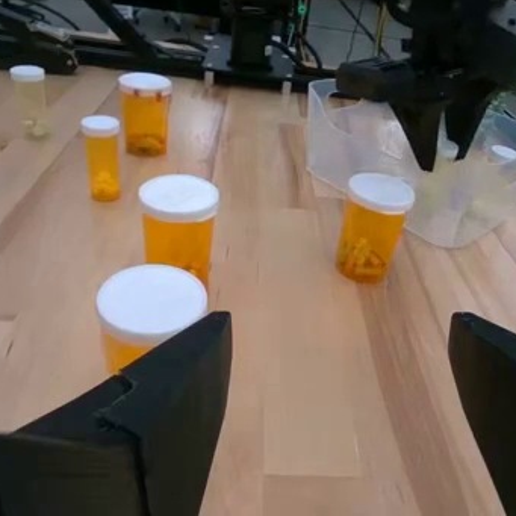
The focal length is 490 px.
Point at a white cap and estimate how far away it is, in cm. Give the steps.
Position in the image: (150, 298)
Opposite edges: (97, 304), (206, 304)
Span in pixels = 206 - 97 = 109 px
Real span ≈ 4.5 cm
Depth = focal length * real span / span in pixels = 490 * 4.5 / 109 = 20.2 cm
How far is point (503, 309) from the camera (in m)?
0.352
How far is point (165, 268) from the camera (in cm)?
23.2
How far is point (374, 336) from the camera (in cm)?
31.3
